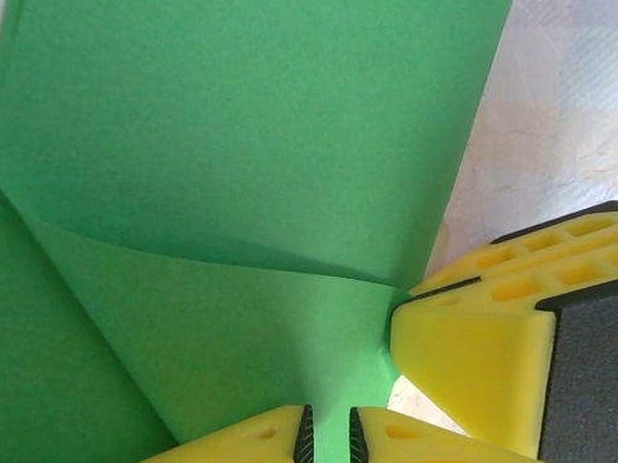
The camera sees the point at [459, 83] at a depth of 0.116m.
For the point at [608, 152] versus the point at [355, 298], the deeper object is the point at [608, 152].
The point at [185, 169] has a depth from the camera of 0.069m.
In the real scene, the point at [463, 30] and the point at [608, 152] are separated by 0.160m, point to point.
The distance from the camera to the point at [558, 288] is 0.091m.
